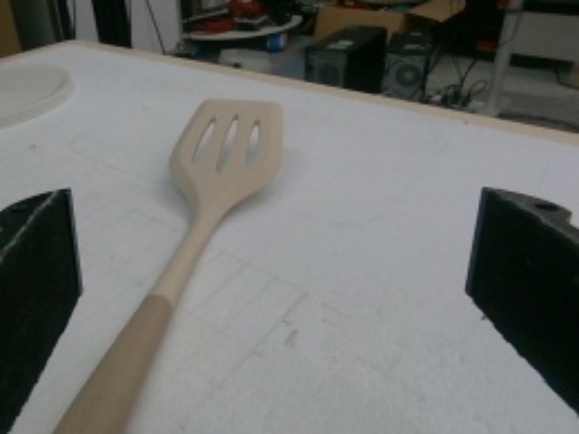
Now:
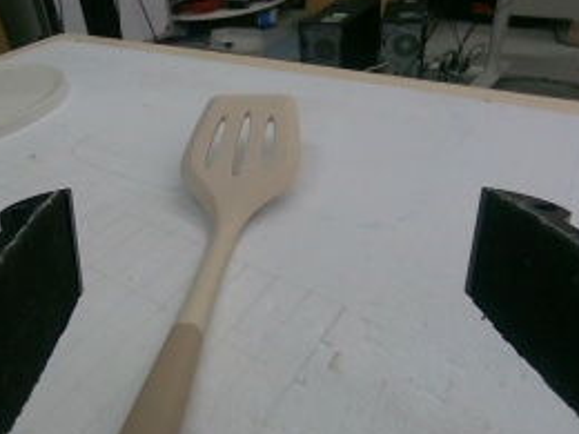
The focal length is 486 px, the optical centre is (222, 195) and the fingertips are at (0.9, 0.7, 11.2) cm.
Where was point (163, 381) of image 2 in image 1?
[129, 345]
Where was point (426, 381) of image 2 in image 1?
[372, 359]
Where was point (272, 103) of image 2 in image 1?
[260, 109]
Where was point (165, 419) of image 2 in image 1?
[127, 378]
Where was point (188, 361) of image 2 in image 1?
[156, 329]
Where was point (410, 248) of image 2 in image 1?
[376, 245]
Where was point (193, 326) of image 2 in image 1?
[164, 298]
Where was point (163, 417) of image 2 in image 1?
[125, 376]
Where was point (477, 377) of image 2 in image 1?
[420, 358]
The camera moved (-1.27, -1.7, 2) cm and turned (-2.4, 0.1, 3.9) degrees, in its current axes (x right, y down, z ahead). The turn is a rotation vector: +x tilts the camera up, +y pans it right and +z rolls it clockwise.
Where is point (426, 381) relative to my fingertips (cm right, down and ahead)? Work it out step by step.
In image 1: (372, 359)
Lens distortion: small
With the camera's turn undone = (372, 359) rotated by (2.4, -0.1, -3.9) degrees = (379, 326)
Shift in y = 326 - 381 = -55 px
Pixels from centre = 326 - 195 = 131 px
Depth = (focal length * move down - pixels from centre * move ahead) / shift = (486 * (-1.7) - 131 * 2) / (-55) = (-826.2 - 262) / (-55) = -1088.2 / (-55) = 19.8 cm
Right of the camera ~ 8.4 cm
Down from the camera ~ 7.7 cm
From the fingertips = (right, down, depth) - fingertips = (8.4, 7.7, 19.8) - (0.9, 0.7, 11.2) = (7.5, 7.0, 8.6) cm
Between the fingers? no
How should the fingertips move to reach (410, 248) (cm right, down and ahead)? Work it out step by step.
In image 1: (376, 245)
Lens distortion: small
With the camera's turn undone = (376, 245) rotated by (2.4, -0.1, -3.9) degrees = (377, 214)
Shift in y = 214 - 248 = -34 px
Pixels from centre = 214 - 195 = 19 px
Depth = (focal length * move down - pixels from centre * move ahead) / shift = (486 * (-1.7) - 19 * 2) / (-34) = (-826.2 - 38) / (-34) = -864.2 / (-34) = 25.4 cm
Right of the camera = (x - centre x) * depth / focal length = (410 - 222) * 25.4 / 486 = 9.8 cm
Down from the camera = (y - centre y) * depth / focal length = (248 - 195) * 25.4 / 486 = 2.8 cm
From the fingertips = (right, down, depth) - fingertips = (9.8, 2.8, 25.4) - (0.9, 0.7, 11.2) = (8.9, 2.1, 14.2) cm
Between the fingers? no
